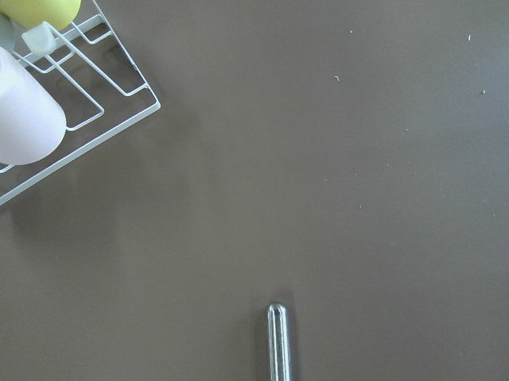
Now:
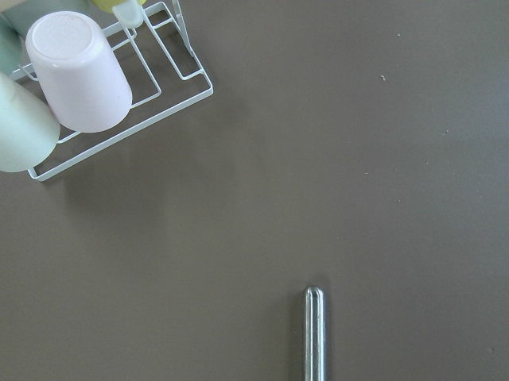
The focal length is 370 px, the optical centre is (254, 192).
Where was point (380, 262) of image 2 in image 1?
[344, 271]
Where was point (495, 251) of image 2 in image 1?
[461, 251]
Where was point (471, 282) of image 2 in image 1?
[438, 285]
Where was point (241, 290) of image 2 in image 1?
[201, 311]
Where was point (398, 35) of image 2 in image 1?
[351, 32]
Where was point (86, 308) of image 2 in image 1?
[41, 343]
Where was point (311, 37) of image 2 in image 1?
[260, 41]
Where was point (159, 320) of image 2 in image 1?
[118, 349]
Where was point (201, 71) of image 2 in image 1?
[145, 85]
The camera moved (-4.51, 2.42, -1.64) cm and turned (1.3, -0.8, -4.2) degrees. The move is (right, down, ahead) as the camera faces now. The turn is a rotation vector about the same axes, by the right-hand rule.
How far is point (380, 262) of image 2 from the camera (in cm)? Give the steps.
Same point in image 1: (344, 271)
Lens distortion: small
Corrected for the turn = (344, 271) rotated by (-1.3, 0.8, 4.2) degrees = (344, 287)
Disparity in x = 344 - 380 = -36 px
Pixels from centre = 344 - 254 = 90 px
Depth = (focal length * move right - pixels from centre * move ahead) / disparity = (370 * (-4.51) - 90 * (-1.64)) / (-36) = (-1668.7 - (-147.6)) / (-36) = -1521.1 / (-36) = 42.3 cm
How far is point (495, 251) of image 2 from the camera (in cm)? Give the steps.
Same point in image 1: (461, 251)
Lens distortion: small
Corrected for the turn = (461, 251) rotated by (-1.3, 0.8, 4.2) degrees = (463, 276)
Disparity in x = 463 - 495 = -32 px
Pixels from centre = 463 - 254 = 209 px
Depth = (focal length * move right - pixels from centre * move ahead) / disparity = (370 * (-4.51) - 209 * (-1.64)) / (-32) = (-1668.7 - (-342.76)) / (-32) = -1325.94 / (-32) = 41.4 cm
